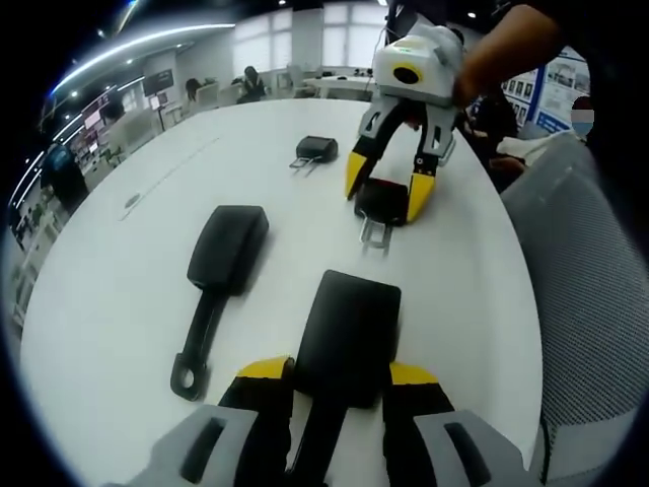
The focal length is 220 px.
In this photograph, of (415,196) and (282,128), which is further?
(282,128)

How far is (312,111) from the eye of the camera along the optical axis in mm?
528

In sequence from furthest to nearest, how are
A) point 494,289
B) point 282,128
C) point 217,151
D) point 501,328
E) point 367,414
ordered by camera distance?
point 282,128 > point 217,151 > point 494,289 > point 501,328 > point 367,414

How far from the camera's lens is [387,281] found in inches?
6.41

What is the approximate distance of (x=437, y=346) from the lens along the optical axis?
0.129 metres

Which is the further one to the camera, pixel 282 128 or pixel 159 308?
pixel 282 128

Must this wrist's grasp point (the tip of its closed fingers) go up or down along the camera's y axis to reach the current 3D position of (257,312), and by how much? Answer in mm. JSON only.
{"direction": "up", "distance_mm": 22}

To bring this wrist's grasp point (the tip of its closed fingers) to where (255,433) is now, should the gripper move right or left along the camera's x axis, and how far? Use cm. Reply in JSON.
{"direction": "left", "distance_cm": 2.8}

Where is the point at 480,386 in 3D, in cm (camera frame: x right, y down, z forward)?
(10.5, 8.8, 10.7)

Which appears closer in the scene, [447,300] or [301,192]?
[447,300]

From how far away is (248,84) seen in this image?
2.756 metres

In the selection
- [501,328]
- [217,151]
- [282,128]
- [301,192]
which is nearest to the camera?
[501,328]

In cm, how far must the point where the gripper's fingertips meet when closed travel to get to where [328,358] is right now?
2.2

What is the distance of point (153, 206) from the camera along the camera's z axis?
0.230 metres

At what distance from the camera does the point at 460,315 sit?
14.4 centimetres

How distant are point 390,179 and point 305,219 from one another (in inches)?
5.31

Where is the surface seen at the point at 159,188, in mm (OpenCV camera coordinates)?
(-296, -125, 263)

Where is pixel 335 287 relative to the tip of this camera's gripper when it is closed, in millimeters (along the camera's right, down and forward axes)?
(-2, -44, 4)

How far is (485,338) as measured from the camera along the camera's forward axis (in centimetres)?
13.0

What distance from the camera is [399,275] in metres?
0.167

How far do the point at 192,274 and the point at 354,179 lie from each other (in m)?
0.177

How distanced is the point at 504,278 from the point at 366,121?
0.725 feet

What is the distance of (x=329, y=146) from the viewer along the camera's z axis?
27.3 centimetres

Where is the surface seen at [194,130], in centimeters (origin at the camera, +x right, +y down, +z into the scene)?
(-45.8, -43.3, 50.2)

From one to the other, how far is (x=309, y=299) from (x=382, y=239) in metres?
0.087

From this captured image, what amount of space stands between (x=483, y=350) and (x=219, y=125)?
0.761 metres

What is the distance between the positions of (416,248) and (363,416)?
14.5cm
